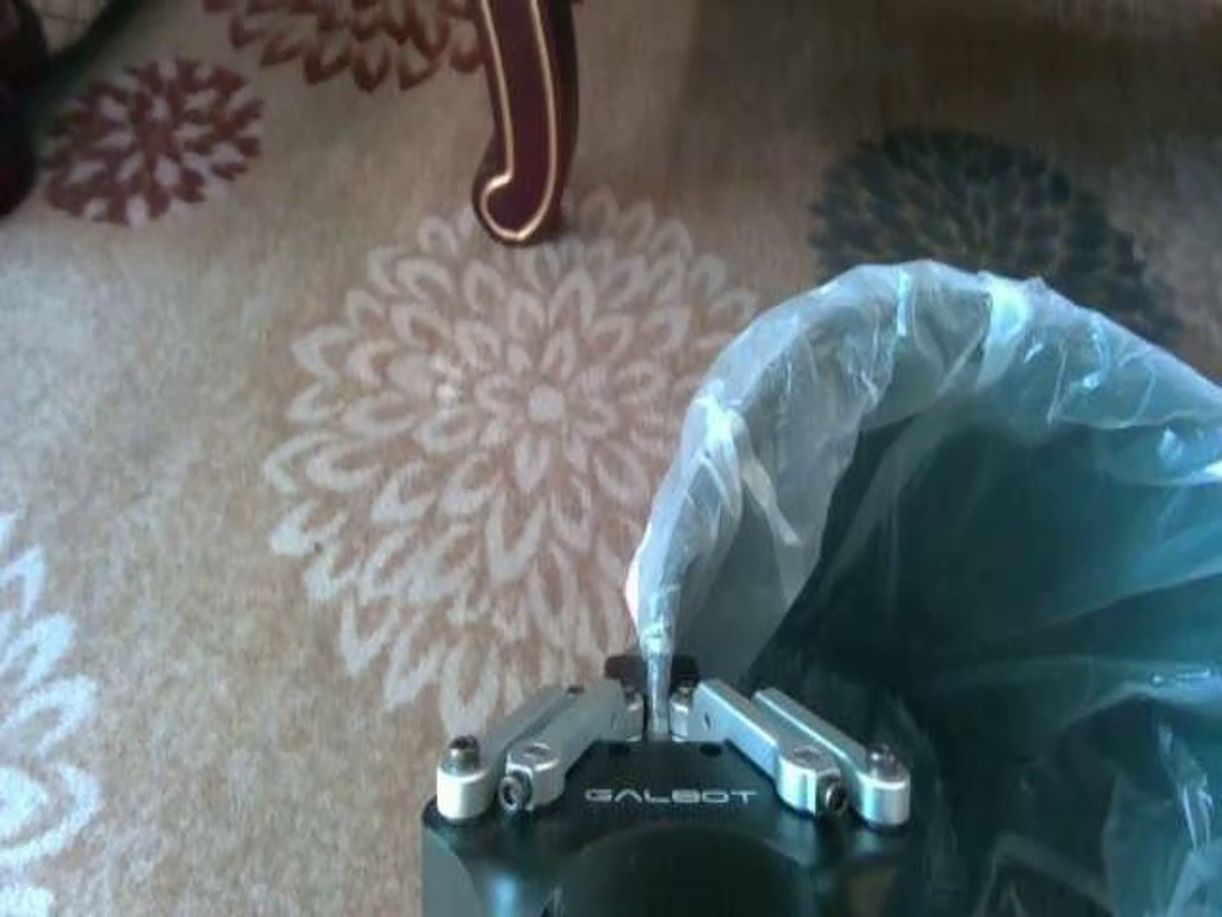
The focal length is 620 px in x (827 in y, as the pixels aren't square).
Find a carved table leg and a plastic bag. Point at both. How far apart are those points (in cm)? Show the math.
Carved table leg: pixel (526, 134), depth ≈ 53.9 cm
Plastic bag: pixel (802, 440), depth ≈ 21.4 cm
Difference in the image plane ≈ 25.3 cm
Depth difference = 53.9 − 21.4 = 32.5 cm
Distance = √(difference in the image plane² + depth difference²) = √(25.3² + 32.5²) = 41.2 cm
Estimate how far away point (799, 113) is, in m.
0.72
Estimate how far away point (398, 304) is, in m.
0.58
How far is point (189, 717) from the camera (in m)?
0.41
